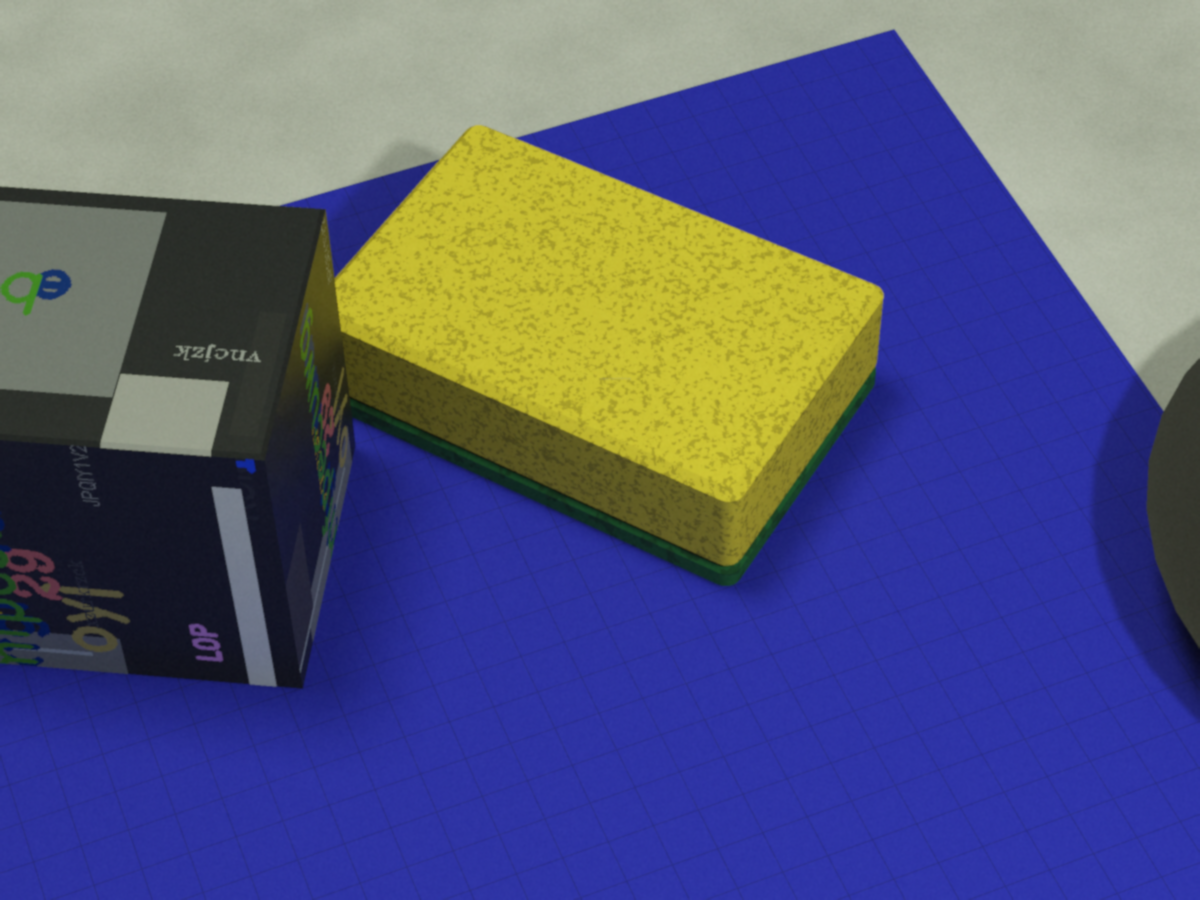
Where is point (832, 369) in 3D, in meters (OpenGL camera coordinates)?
(0.048, 0.016, -0.562)

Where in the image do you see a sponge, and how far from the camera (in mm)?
(605,350), 564 mm

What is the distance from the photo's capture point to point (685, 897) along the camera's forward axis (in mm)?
517

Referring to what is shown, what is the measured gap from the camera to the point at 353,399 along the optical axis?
0.589 m

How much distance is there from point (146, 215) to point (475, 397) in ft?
0.255

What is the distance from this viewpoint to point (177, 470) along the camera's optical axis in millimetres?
497

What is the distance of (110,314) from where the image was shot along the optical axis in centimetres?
51.4

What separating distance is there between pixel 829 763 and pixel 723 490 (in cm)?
5.7

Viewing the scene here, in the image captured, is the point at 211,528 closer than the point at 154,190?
Yes

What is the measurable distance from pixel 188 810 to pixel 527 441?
0.334 ft

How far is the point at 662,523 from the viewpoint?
558 mm

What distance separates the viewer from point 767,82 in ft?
2.164

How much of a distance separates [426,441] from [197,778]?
0.092 metres

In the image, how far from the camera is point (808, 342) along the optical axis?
56.5cm

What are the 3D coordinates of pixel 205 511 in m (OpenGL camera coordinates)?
(-0.073, -0.011, -0.506)

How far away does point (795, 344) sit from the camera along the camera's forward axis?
0.564m

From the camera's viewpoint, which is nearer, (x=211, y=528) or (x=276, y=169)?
(x=211, y=528)

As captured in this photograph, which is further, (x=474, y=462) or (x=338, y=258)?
(x=338, y=258)
